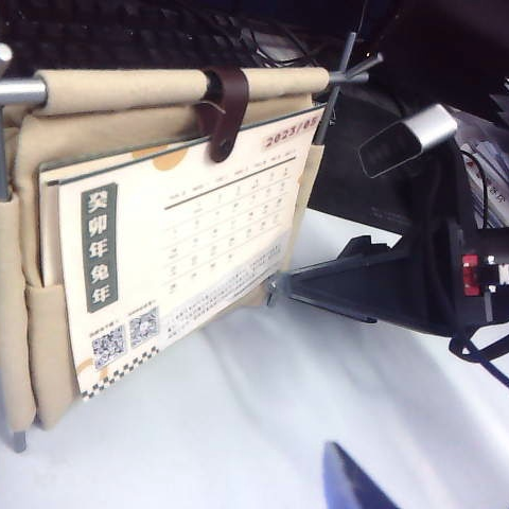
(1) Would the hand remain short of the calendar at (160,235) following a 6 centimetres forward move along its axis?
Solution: yes
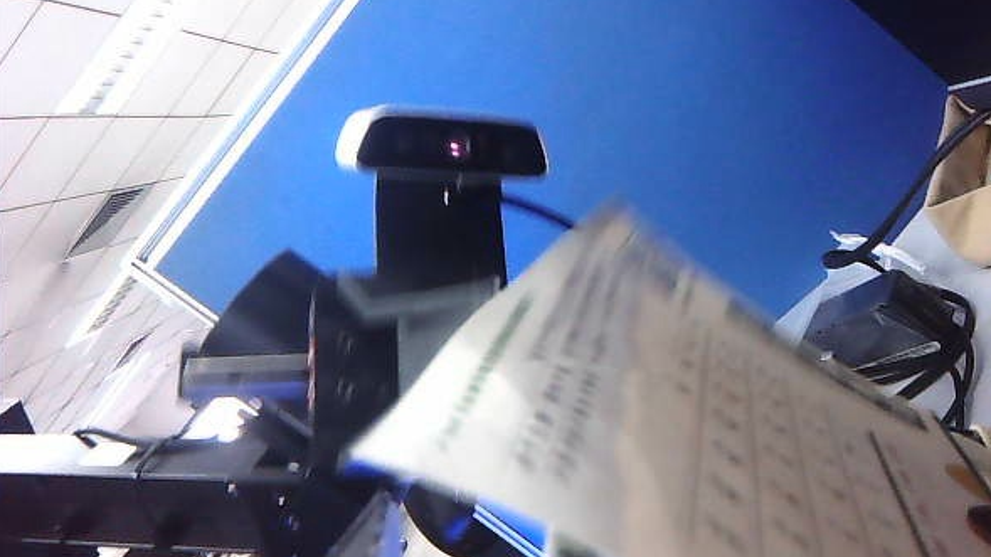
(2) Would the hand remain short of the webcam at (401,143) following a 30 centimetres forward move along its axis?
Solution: no
